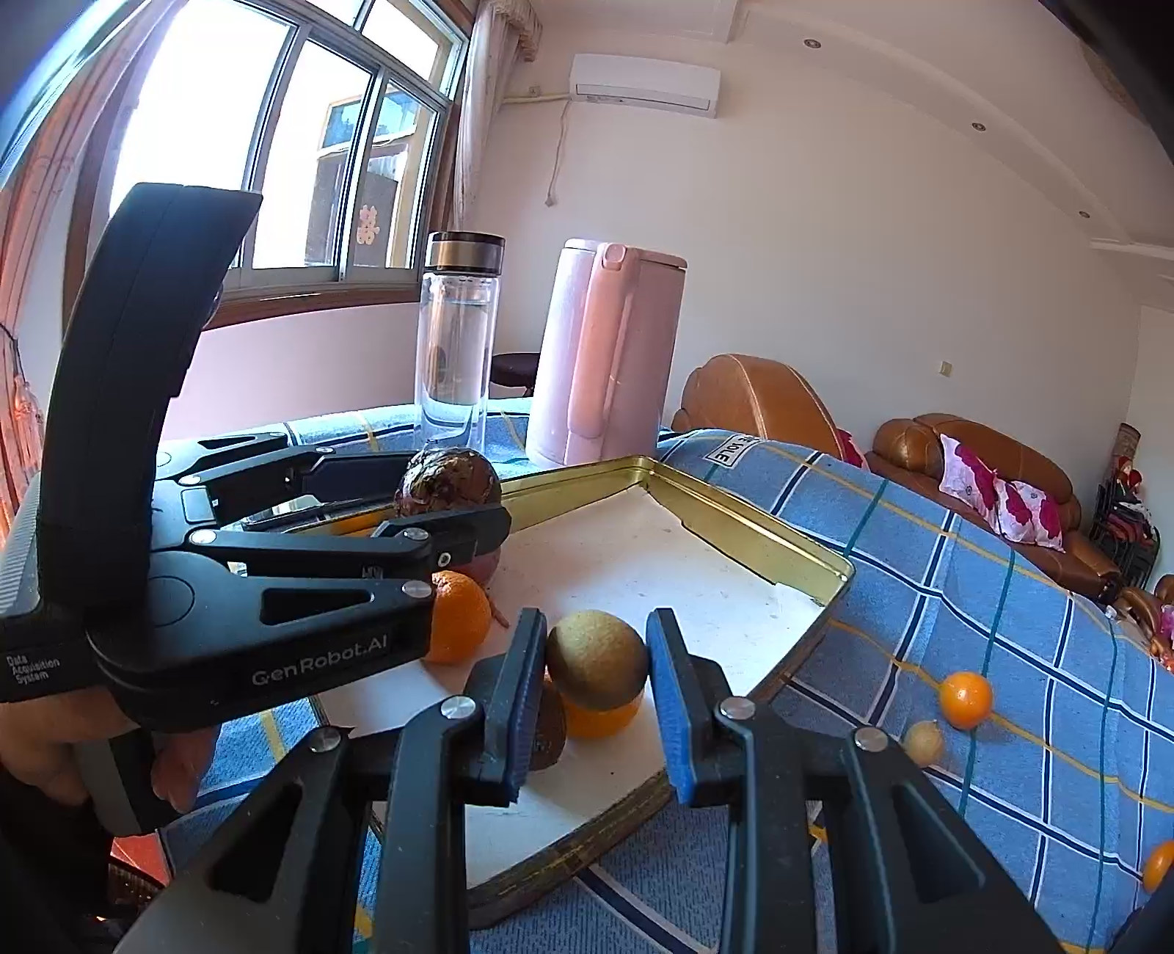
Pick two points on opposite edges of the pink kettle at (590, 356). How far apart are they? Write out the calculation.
True size ≈ 12.6 cm
Edges: (541, 348), (669, 370)
Size in the image = √((669 - 541)² + (370 - 348)²) = 130 px
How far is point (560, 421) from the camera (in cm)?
41.7
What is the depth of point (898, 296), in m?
1.949
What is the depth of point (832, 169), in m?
1.710
